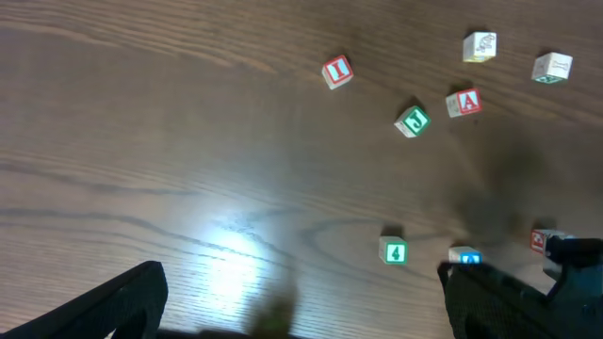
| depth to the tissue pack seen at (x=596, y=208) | not visible |
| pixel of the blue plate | not in view |
| green cube pixel | (x=413, y=120) |
